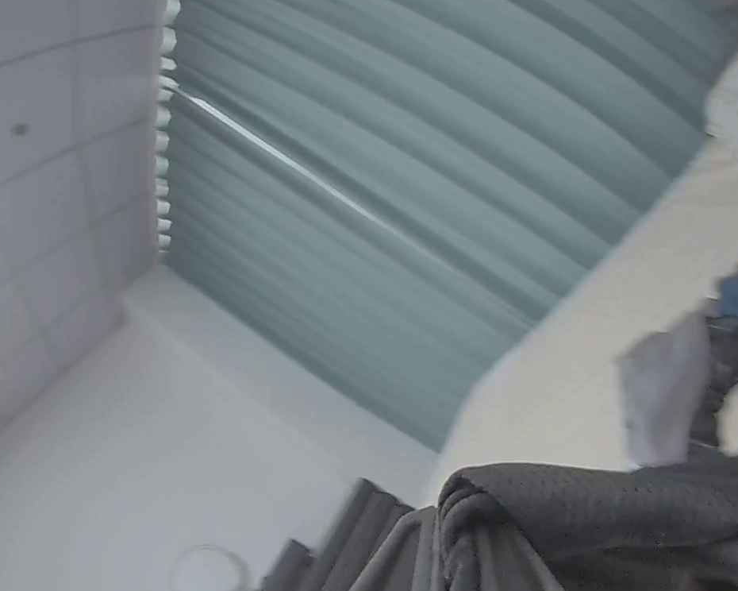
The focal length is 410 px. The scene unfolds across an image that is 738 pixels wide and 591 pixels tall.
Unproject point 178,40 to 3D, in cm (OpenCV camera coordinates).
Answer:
(-114.2, -143.8, 208.0)

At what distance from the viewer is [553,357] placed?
1.238m

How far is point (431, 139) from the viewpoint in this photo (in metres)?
1.715

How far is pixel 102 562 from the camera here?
2.362m

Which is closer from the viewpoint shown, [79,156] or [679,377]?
[679,377]

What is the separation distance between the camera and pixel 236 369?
3169mm

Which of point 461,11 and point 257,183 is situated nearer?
point 461,11

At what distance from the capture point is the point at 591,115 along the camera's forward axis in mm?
1325

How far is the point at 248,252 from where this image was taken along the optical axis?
9.208 ft

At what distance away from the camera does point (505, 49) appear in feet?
4.434

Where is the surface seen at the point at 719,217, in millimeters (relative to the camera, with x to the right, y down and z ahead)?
(754, -176, 683)

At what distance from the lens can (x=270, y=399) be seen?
3102 millimetres

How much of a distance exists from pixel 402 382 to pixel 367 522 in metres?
1.031

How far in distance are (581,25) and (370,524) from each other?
3.079 meters

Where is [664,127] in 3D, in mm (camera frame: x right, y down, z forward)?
(1068, -633, 1199)

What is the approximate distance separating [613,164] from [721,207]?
779mm

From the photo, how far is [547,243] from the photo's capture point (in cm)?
171.0

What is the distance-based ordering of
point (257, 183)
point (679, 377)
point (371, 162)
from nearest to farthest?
1. point (679, 377)
2. point (371, 162)
3. point (257, 183)

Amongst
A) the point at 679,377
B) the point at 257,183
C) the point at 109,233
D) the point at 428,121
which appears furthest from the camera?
the point at 109,233

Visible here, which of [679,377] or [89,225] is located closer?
[679,377]

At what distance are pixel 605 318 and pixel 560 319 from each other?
38.0cm

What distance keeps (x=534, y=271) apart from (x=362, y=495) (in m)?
2.022

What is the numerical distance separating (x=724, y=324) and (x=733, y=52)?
1245 mm
